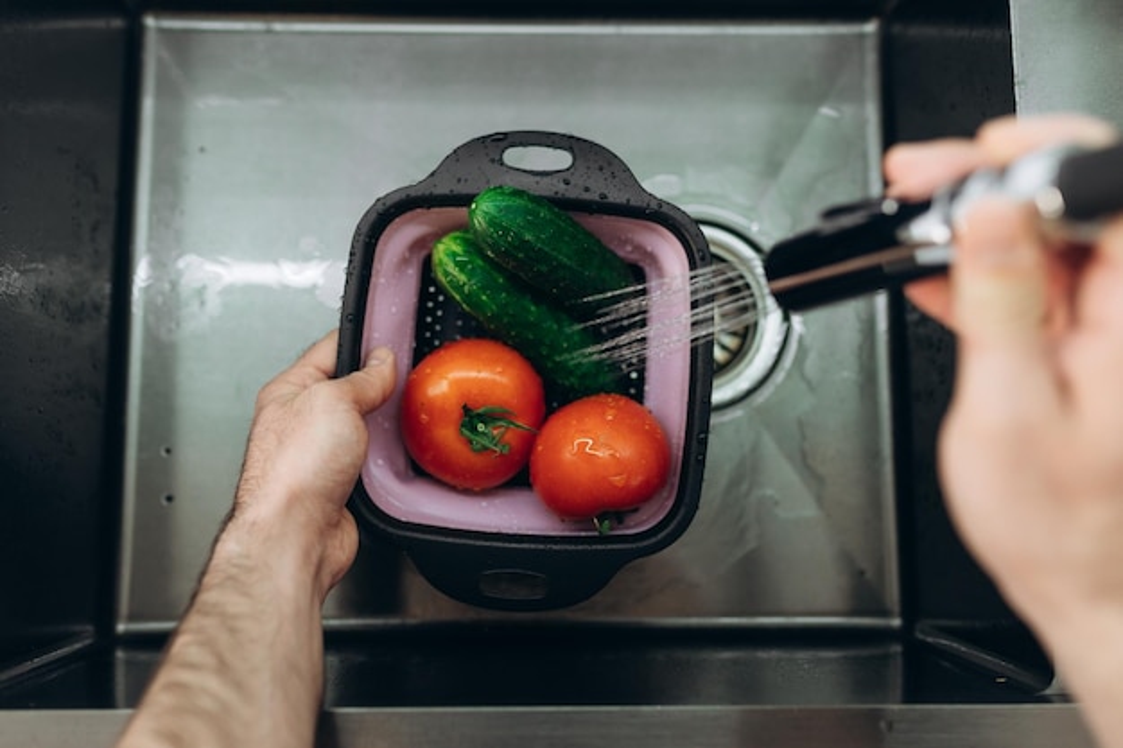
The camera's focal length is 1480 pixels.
- How wide is the pink colander insert, so I know how far to open the claw in metres?
- 0.183 metres
- Check whether the width of the red tomato seen at column 472, row 413 is under 0.09 metres.
- yes
- How far is the colander seen at column 424, row 318 located from the stainless steel sink seen at column 391, row 122 in metres?
- 0.159 metres
- Would the colander go between two walls 0.38 metres apart?
- yes
- Give the depth of the colander relative to the camera. Use metres.
- 0.822 metres
